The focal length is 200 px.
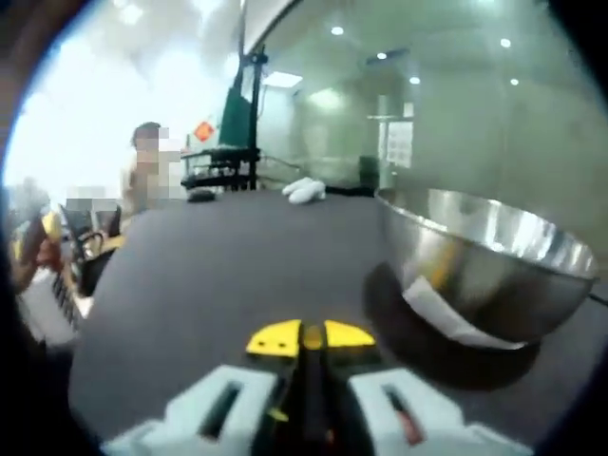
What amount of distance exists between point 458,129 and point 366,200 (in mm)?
360

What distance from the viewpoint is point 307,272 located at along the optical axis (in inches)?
7.92

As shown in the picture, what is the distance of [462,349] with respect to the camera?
0.093m

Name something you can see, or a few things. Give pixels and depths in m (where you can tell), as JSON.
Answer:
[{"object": "counter", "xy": [219, 275], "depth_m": 0.181}, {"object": "bowl", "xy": [484, 261]}]

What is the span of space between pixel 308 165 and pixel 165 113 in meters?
2.826

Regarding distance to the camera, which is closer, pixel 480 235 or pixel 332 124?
pixel 480 235

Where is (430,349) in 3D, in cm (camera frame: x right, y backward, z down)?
(8.1, -10.1, 8.1)

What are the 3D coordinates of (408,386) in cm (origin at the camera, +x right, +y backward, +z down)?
(3.1, -4.4, 5.0)

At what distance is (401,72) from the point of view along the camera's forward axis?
1.484 feet

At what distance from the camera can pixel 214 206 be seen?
0.456 metres

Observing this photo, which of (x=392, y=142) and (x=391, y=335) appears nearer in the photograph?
(x=391, y=335)

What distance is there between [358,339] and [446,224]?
15.4 centimetres

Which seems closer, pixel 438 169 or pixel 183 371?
pixel 183 371

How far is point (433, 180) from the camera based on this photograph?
0.490m

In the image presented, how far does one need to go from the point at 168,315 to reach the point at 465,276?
19.2 cm

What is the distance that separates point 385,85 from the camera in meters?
0.524

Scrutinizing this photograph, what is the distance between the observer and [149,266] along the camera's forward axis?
0.177m

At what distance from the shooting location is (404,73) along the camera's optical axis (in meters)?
0.446
